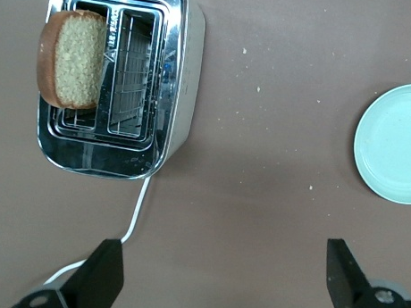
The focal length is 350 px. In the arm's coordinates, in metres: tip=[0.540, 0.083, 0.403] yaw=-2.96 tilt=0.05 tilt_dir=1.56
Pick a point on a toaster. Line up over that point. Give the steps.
Toaster: at (187, 68)
Spot straight below the gripper: (243, 119)
Error right in the picture ≈ -0.065 m
Error up in the picture ≈ 0.085 m
Picture right, in the arm's axes = (cos(yaw), sin(yaw)) = (cos(-2.96), sin(-2.96)) = (-0.984, -0.181)
Picture up, in the arm's axes = (-sin(yaw), cos(yaw)) = (0.181, -0.984)
Move = error right × picture right + error up × picture up = -0.065 × (-0.984, -0.181) + 0.085 × (0.181, -0.984) = (0.079, -0.072) m
Target = tip + move = (0.540, 0.083) + (0.079, -0.072) = (0.619, 0.011) m
Length of the move = √(0.079² + (-0.072)²) = 0.107 m
Lined up to begin with (within 0.02 m)? 0.107 ≥ 0.02, so no
